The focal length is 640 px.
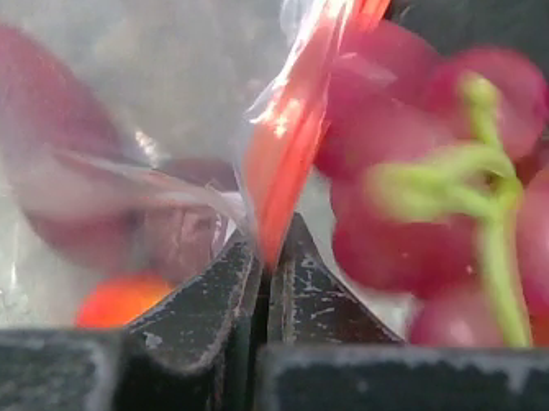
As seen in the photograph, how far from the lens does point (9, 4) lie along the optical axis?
349 millimetres

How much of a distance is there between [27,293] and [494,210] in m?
0.27

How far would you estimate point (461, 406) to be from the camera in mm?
33

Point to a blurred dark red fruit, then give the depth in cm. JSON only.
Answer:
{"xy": [30, 102], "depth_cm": 33.3}

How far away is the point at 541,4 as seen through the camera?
11.9 cm

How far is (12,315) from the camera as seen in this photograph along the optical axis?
316 millimetres

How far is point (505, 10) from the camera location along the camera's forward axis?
117 mm

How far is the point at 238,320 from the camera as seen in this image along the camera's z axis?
0.09 metres

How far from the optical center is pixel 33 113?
0.33m

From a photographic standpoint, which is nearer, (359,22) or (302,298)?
(302,298)

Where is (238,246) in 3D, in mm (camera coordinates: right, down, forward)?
(-7, 8, 124)

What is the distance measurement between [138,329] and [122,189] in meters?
0.23

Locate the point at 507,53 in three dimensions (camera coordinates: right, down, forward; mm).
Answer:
(44, -29, 117)

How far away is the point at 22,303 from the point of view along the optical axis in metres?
0.32

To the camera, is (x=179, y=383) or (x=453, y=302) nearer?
(x=179, y=383)

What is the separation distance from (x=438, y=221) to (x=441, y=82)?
0.03 metres

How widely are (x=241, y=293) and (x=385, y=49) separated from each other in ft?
0.17

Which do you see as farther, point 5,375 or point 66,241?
point 66,241
